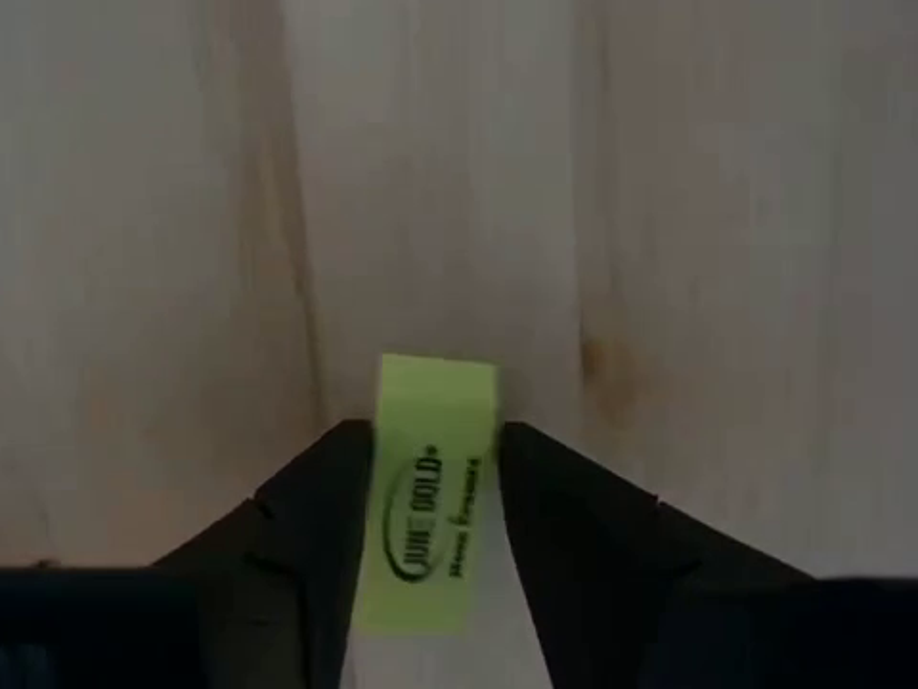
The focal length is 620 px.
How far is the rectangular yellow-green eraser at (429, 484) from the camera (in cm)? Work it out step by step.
Real span ≈ 4.9 cm
Endpoints: (414, 632), (443, 359)
Span in the image = sqrt((443 - 414)^2 + (632 - 359)^2) = 275 px
Distance from the camera = focal length * real span / span in the image = 620 * 4.9 / 275 = 11.0 cm
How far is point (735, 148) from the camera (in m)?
0.106
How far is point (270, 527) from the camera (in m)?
0.068
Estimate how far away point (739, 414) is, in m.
0.116
